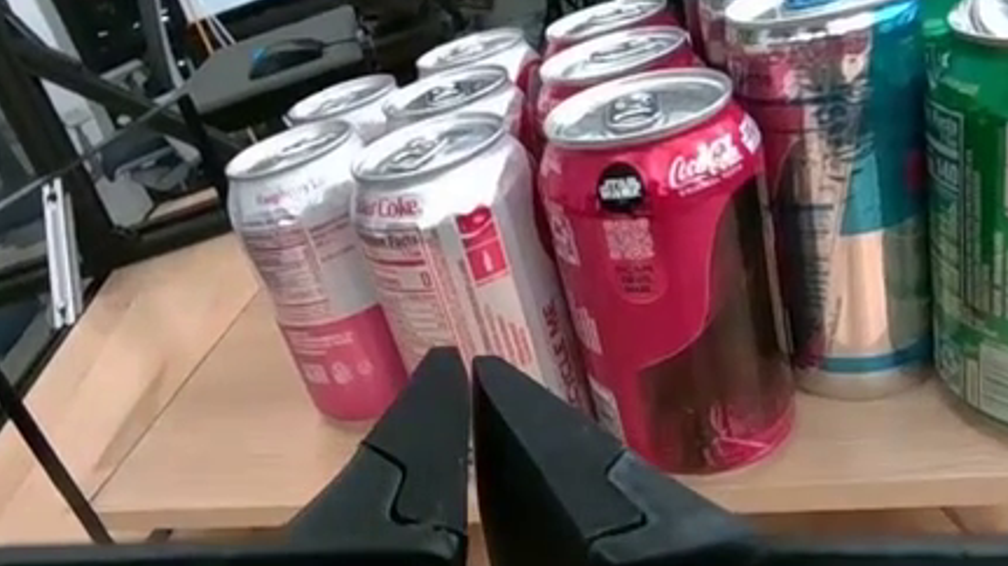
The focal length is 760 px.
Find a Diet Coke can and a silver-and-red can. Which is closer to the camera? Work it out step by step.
Diet Coke can: pixel (291, 190), depth ≈ 28.6 cm
Silver-and-red can: pixel (447, 225), depth ≈ 23.1 cm
Comparison: 23.1 < 28.6
Answer: silver-and-red can
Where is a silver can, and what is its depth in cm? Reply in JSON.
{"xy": [347, 101], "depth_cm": 35.5}
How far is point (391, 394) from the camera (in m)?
0.323
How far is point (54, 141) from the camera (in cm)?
73.0
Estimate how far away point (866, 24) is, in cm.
20.4
